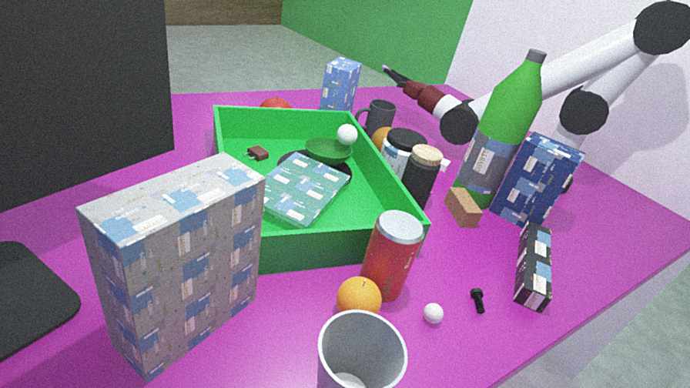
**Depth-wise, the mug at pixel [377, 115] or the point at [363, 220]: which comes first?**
point at [363, 220]

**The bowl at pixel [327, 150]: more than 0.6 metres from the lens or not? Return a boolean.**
true

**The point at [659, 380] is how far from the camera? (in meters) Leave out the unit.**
1.331

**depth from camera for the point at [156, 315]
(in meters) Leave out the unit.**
0.358

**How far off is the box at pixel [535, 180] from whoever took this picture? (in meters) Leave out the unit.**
0.717

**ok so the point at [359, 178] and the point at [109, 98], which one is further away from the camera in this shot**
point at [359, 178]

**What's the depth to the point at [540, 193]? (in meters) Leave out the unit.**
0.719

